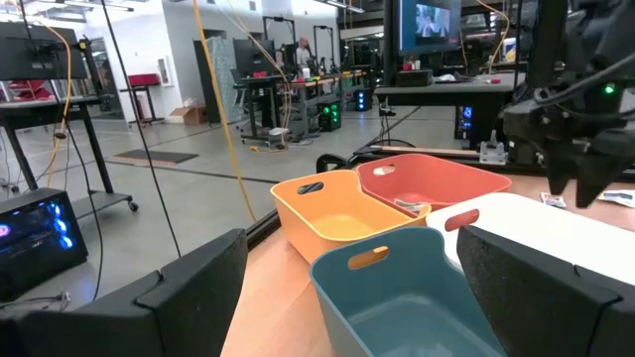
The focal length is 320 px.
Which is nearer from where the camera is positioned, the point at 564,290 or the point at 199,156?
the point at 564,290

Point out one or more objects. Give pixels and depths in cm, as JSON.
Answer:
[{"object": "wall screen", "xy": [429, 23], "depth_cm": 89.8}]

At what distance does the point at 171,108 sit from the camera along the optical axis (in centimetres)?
491.1

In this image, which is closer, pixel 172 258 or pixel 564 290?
pixel 564 290

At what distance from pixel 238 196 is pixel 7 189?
167.9cm

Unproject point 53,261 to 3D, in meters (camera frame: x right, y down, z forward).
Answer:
(-1.408, 0.419, 1.674)

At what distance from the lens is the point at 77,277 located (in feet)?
5.338

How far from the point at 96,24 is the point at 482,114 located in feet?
17.403

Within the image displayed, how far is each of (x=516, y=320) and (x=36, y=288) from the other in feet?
7.084

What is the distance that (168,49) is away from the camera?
457.6 centimetres

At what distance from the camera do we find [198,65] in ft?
16.068

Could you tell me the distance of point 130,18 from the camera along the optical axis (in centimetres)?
456.1

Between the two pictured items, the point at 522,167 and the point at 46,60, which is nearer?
the point at 522,167

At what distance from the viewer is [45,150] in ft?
10.498

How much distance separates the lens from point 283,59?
386.2 cm

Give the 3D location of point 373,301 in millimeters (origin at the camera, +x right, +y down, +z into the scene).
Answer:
(55, 125, 333)

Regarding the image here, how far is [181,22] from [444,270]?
17.777 feet

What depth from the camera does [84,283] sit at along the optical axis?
1.578 m
